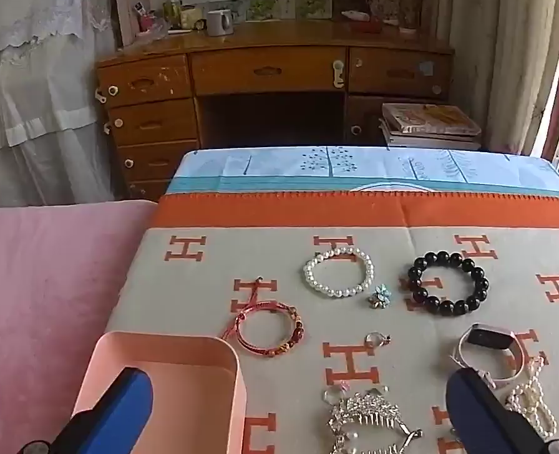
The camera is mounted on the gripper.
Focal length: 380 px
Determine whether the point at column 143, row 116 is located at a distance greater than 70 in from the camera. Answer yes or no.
no

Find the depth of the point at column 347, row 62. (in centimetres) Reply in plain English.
Relative to the camera, the point at column 347, row 62 sits at a depth of 111.4 cm.

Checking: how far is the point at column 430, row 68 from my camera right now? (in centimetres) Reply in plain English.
The range from the camera to the point at column 430, row 68 is 109.8 cm.

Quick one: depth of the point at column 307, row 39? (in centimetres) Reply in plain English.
The point at column 307, row 39 sits 111.5 cm from the camera.

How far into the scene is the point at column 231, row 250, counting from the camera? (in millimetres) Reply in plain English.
The z-distance from the camera to the point at column 231, row 250 is 441 mm.

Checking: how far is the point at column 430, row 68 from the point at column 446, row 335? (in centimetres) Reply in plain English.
The actual distance between the point at column 430, row 68 and the point at column 446, row 335 is close to 104.1 cm.

